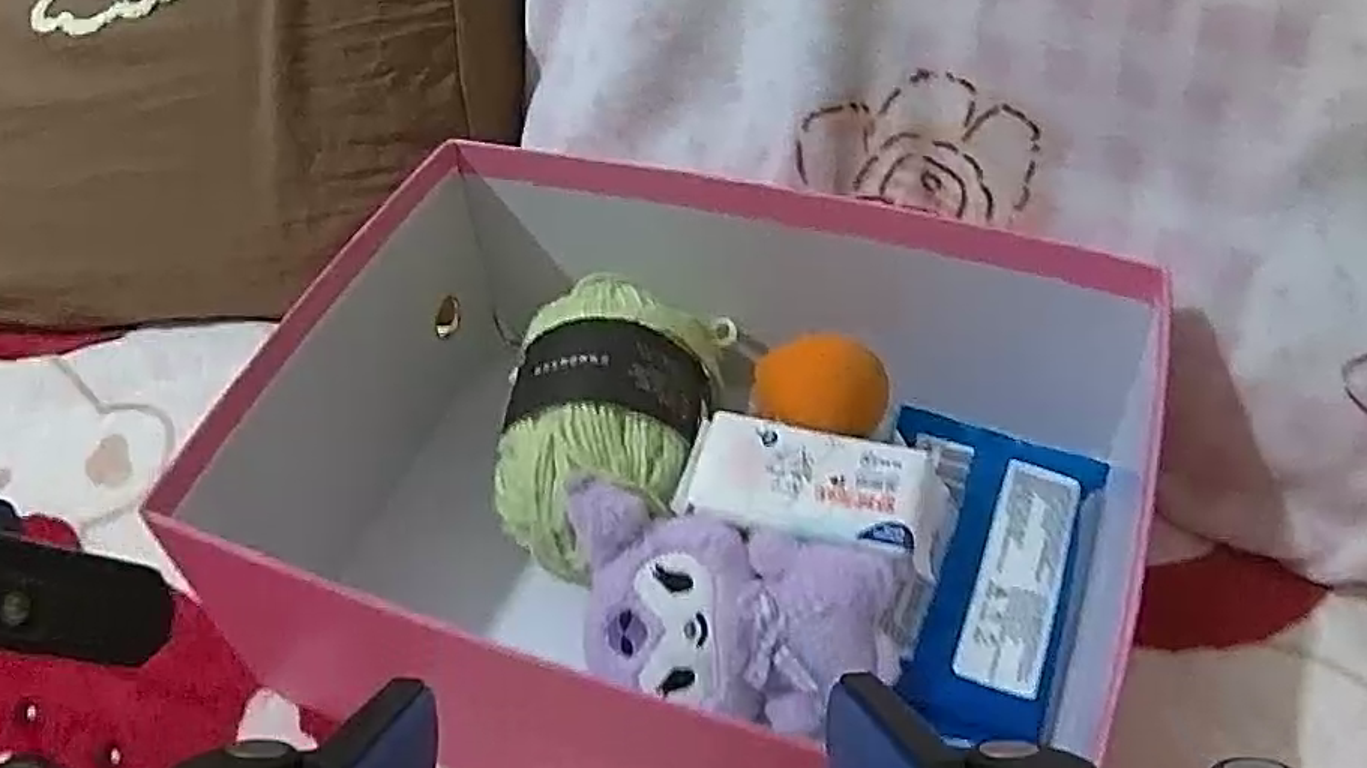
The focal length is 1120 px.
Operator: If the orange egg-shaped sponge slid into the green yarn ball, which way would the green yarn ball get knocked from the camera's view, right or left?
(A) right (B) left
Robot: (B) left
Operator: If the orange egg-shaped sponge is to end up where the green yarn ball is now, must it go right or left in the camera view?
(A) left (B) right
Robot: (A) left
